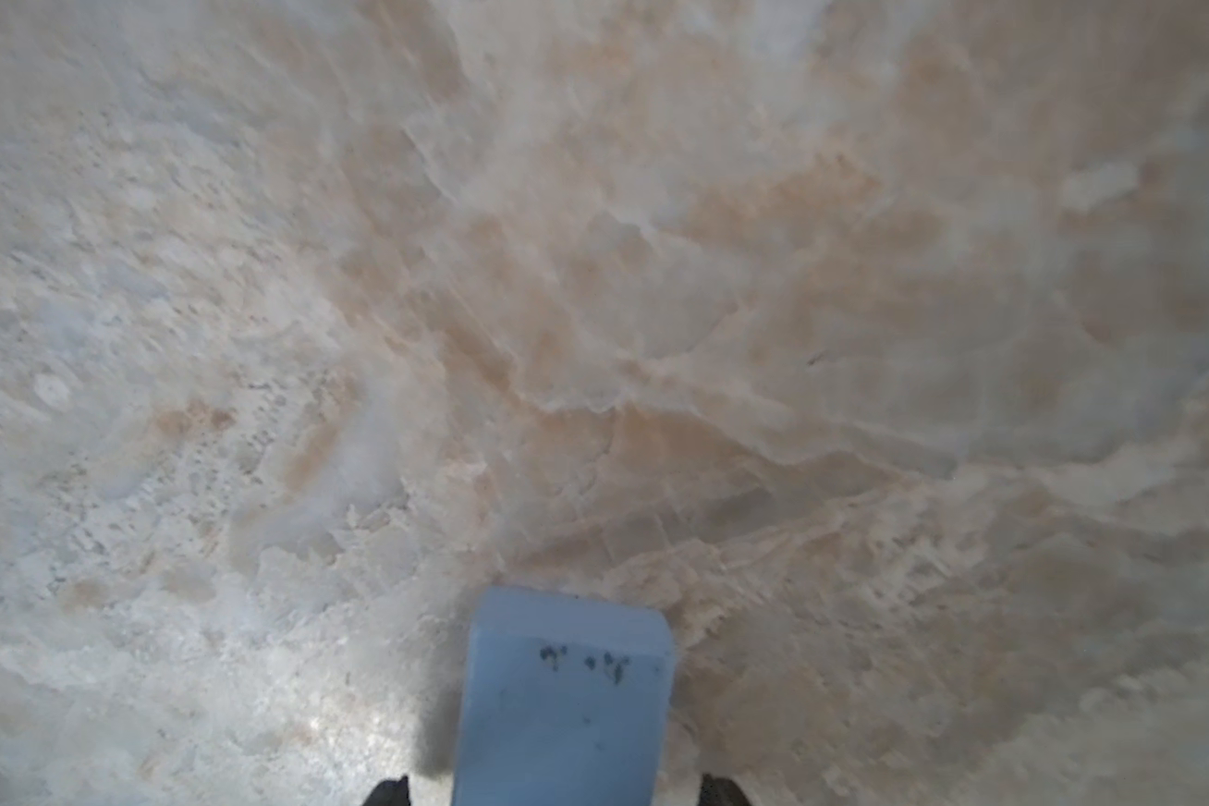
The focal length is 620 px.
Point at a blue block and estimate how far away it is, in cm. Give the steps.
Pixel: (568, 664)
Opposite edges: (454, 778), (650, 804)
Size in the image = √((650 − 454)² + (804 − 778)²) = 198 px
True size ≈ 2.8 cm
Distance = focal length × true size ÷ size in the image = 620 × 2.8 ÷ 198 = 8.8 cm
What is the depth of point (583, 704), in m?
0.087
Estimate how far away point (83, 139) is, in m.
0.091
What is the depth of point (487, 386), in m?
0.095
